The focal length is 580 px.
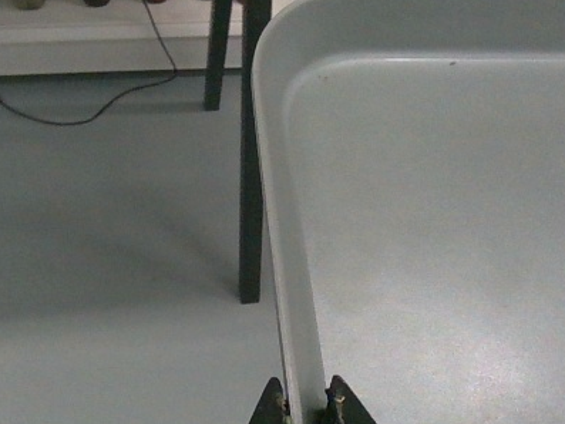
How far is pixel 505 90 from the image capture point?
16.0 cm

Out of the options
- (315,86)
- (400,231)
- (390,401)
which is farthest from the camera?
(315,86)

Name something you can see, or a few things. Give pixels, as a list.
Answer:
- black cable (96, 115)

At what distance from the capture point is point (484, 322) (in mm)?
115

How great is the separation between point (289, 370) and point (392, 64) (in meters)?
0.098

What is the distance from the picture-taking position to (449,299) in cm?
11.7

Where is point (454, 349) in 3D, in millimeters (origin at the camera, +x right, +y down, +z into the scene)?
(33, 27, 111)

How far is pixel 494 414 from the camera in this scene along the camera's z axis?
104 mm

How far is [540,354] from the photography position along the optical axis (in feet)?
0.367

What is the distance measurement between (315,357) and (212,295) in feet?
3.306

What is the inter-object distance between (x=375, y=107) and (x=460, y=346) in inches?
2.59

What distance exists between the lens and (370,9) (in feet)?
0.505

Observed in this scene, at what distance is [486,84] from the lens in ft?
0.524

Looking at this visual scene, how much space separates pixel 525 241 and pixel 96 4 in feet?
4.695

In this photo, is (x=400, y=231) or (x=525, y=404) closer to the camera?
(x=525, y=404)

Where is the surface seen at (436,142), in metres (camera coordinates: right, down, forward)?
(0.038, -0.017, 0.145)

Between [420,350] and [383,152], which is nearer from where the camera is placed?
[420,350]

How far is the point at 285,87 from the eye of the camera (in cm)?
15.1
